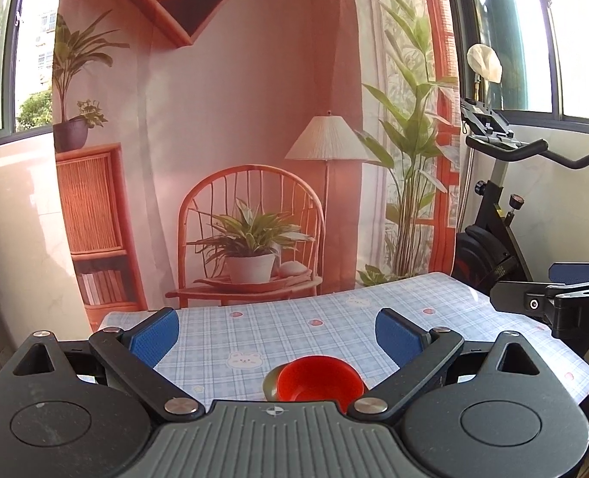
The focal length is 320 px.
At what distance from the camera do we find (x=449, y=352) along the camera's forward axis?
0.255 feet

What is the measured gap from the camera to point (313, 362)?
44.7 centimetres

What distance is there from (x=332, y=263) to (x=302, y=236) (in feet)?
0.434

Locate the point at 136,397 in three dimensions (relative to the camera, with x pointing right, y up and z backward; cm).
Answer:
(-3.6, -3.7, -6.0)

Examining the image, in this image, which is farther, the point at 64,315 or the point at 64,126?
the point at 64,315

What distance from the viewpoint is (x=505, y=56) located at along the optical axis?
3.281 ft

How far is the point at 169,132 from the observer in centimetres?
67.4

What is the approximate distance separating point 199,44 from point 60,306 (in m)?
1.130

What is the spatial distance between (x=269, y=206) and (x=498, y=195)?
2.407 ft

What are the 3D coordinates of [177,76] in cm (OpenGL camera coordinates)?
(-26.7, 37.4, -63.3)

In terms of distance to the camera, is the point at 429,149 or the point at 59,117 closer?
the point at 59,117

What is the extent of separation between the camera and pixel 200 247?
2.603 feet

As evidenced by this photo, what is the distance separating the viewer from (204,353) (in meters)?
0.561

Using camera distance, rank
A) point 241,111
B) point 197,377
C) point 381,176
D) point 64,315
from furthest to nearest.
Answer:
point 64,315 > point 381,176 > point 241,111 > point 197,377

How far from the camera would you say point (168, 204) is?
28.78 inches

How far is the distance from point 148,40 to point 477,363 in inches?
31.70

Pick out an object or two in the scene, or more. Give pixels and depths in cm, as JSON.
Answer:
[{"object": "checked tablecloth", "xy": [304, 323], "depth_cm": 66.3}, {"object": "exercise bike", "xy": [515, 205], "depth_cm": 81.1}, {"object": "red bowl", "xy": [319, 379], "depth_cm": 44.8}, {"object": "greenish dish", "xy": [270, 383], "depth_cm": 43.2}, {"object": "printed backdrop", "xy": [248, 117], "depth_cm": 71.3}]

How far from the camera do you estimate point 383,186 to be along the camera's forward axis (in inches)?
34.32
